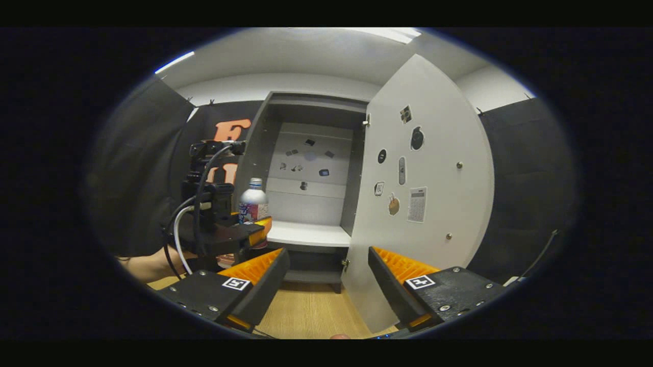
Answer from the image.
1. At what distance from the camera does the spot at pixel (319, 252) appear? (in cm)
83.4cm.
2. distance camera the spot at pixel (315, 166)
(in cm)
84.0cm.
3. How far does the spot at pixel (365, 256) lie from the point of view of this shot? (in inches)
14.5in.
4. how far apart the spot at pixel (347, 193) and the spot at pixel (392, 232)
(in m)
0.516m.
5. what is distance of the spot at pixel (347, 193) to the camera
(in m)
0.783m.
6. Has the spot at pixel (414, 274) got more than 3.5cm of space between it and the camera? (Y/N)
Y.
